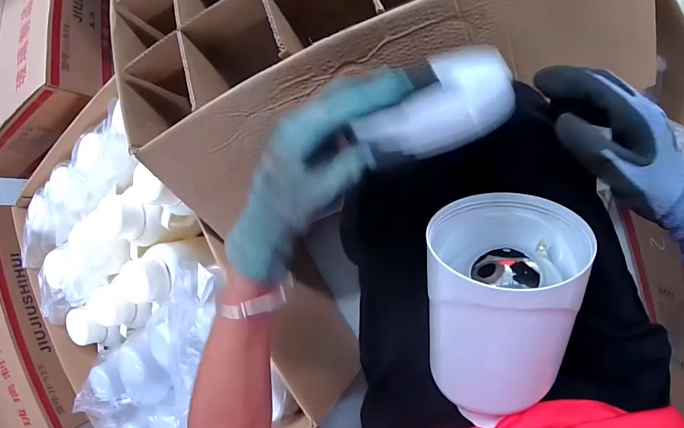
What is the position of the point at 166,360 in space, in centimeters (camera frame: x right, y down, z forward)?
(-31.5, 25.4, 64.8)

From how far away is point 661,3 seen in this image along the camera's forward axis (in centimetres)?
42.5

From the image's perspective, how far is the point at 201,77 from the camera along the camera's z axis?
473 mm

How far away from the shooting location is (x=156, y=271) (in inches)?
27.27

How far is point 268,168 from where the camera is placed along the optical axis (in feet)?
0.92

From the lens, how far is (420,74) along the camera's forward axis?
9.93 inches

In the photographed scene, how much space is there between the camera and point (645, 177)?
20.7 cm

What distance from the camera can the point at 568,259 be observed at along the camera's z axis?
312 mm

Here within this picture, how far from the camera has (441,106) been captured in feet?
0.83

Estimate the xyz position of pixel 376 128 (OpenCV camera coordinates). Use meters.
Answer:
(0.021, -0.054, 0.257)

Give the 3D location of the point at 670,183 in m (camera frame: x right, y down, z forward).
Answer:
(0.207, -0.018, 0.202)

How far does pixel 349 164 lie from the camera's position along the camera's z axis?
0.25 m

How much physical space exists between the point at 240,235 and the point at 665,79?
2.189 ft
